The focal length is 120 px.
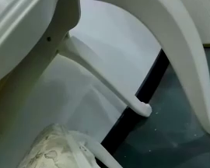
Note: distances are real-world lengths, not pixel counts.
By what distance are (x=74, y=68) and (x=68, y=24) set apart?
23.2cm

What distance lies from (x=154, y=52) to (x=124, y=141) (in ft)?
1.869

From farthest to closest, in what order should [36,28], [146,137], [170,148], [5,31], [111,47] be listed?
[111,47], [146,137], [170,148], [36,28], [5,31]

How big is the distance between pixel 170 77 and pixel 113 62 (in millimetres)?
364

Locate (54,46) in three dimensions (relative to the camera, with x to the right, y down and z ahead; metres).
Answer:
(-0.174, -0.143, 0.403)

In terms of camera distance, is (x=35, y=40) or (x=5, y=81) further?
(x=5, y=81)

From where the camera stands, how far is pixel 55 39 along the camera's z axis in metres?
0.392

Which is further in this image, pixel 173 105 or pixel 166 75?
pixel 166 75

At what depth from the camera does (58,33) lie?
37.9 centimetres

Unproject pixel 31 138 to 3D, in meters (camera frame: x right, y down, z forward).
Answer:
(-0.326, 0.239, 0.417)

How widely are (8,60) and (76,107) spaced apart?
0.467 metres

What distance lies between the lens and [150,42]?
772mm

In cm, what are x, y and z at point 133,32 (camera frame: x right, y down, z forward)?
(17.2, -30.3, 72.0)

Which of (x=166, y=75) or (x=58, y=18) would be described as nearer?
(x=58, y=18)

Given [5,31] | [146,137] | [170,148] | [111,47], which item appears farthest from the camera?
[111,47]

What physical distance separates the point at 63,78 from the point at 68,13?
28.6 cm

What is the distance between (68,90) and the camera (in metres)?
0.522

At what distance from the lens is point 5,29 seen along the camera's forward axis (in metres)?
0.071

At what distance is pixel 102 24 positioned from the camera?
2.089 feet

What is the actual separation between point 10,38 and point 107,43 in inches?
23.22

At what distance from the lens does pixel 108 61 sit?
0.621 m

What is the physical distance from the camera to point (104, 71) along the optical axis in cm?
50.1

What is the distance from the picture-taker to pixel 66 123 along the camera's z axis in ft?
1.639
